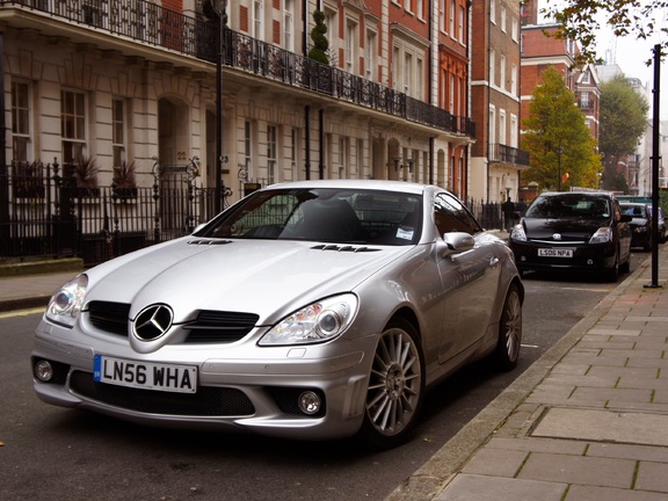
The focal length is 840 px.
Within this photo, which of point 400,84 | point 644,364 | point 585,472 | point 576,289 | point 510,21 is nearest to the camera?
point 585,472

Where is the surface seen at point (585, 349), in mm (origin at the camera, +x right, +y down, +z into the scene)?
(2142, 846, 7178)

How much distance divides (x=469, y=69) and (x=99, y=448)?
48656mm

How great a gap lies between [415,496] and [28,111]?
53.6ft

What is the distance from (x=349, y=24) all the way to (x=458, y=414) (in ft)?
98.6

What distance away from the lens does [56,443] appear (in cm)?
443

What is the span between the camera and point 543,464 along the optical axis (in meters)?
3.86

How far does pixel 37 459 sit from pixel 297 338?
147 centimetres

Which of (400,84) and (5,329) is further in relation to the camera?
(400,84)

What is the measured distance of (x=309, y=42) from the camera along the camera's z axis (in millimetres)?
29431

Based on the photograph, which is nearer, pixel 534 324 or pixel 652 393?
pixel 652 393

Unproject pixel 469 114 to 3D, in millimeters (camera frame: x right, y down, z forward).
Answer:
(8225, -8297, 51164)

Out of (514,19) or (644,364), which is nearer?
(644,364)

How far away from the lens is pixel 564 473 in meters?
3.73

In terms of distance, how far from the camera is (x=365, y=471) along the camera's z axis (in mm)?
4099

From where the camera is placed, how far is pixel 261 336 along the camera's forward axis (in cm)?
394

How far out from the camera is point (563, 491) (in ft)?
11.4

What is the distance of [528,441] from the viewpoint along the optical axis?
425cm

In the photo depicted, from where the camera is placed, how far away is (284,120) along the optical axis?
91.7ft

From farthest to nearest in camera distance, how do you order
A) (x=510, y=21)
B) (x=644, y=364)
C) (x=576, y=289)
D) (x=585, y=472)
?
(x=510, y=21) > (x=576, y=289) > (x=644, y=364) > (x=585, y=472)

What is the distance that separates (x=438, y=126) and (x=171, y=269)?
130 ft

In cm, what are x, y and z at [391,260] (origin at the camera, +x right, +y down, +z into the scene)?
(32, 6, 473)

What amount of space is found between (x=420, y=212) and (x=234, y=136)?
20123mm
